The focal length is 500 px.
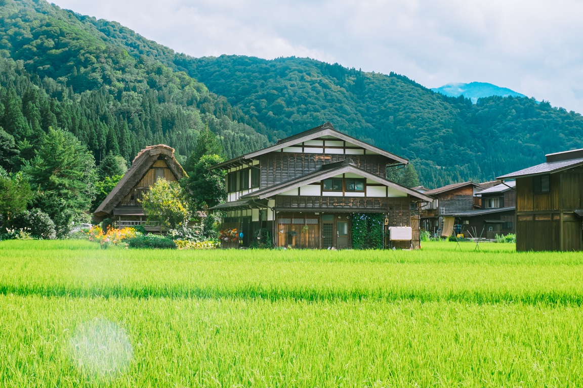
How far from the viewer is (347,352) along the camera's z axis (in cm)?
416

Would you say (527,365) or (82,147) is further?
(82,147)

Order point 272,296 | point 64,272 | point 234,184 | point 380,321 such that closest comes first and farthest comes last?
point 380,321 < point 272,296 < point 64,272 < point 234,184

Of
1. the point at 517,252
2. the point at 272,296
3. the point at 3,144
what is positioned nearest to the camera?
the point at 272,296

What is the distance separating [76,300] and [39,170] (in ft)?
128

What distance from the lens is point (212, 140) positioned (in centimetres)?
4331

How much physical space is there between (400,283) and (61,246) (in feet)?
51.2

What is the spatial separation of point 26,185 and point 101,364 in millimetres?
31265

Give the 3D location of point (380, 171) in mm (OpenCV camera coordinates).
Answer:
(4738, -1228, 26781)

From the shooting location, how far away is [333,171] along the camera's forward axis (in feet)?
74.8

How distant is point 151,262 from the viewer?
43.7ft

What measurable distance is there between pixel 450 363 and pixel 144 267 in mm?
9106

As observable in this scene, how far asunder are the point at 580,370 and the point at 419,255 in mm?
13961

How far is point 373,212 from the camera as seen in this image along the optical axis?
2409cm

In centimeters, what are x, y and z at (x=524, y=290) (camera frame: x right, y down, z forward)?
(388, 161, 835)

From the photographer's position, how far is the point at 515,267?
1282 centimetres

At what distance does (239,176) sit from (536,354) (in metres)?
24.4

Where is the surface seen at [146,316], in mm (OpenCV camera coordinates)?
(-1662, 1402, 5734)

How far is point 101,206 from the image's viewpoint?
3556 cm

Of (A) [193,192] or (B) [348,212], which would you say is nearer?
(B) [348,212]

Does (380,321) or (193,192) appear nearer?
(380,321)

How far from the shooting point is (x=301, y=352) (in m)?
4.19

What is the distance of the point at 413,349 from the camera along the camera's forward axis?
4.32m
